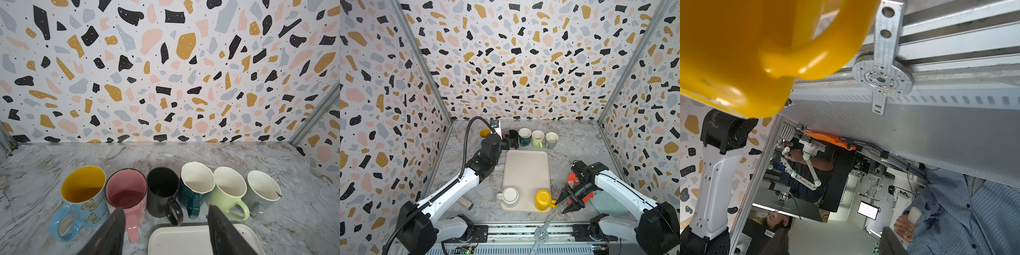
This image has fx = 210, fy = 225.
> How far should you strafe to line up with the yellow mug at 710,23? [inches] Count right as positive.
-1.6
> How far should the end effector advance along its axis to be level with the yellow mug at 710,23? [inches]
0.6
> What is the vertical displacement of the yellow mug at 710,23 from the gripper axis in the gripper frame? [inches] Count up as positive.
3.3
